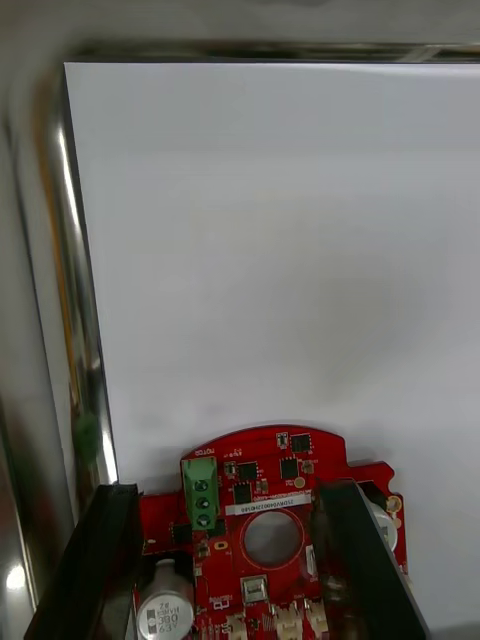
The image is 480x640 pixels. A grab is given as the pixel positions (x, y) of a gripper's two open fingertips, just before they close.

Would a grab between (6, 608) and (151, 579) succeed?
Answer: No

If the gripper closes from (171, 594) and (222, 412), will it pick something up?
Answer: No

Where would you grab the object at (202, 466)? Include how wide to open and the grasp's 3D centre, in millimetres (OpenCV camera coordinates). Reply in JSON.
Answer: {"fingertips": [[149, 492], [252, 484]], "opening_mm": 32, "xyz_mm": [-9, 56, 122]}

